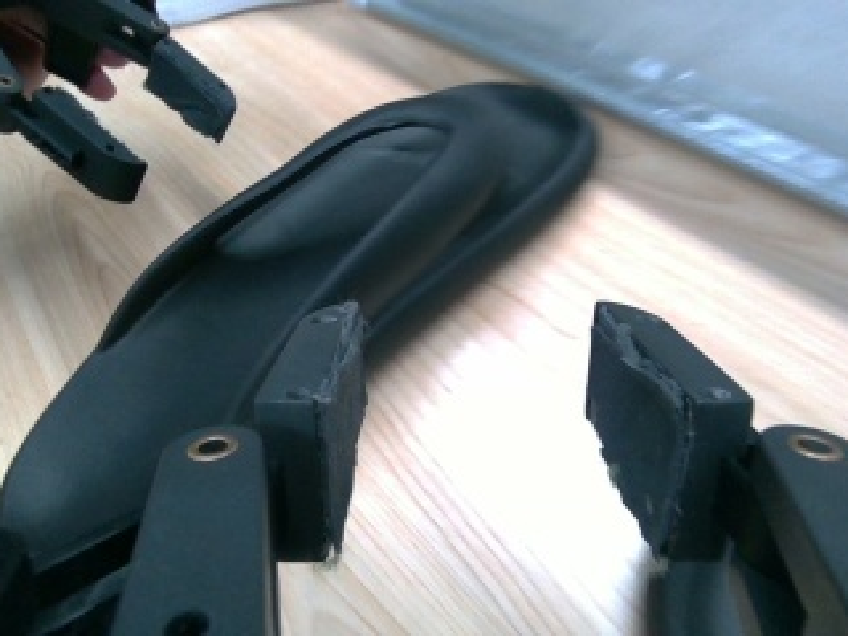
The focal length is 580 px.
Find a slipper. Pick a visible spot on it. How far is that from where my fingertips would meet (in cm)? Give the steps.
Where the fingertips would meet: at (476, 351), depth ≈ 11.2 cm
Slipper: at (430, 184), depth ≈ 19.5 cm
Ahead = object depth - fingertip depth = 19.5 - 11.2 = 8.3 cm
Right of the fingertips ≈ -0.9 cm
Down from the fingertips ≈ -5.2 cm
Straight-line distance = sqrt(ahead^2 + right^2 + down^2) = sqrt(8.3^2 + (-0.9)^2 + (-5.2)^2) = 9.8 cm
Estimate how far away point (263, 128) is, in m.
0.34
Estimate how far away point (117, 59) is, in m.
0.25
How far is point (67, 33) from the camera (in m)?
0.23
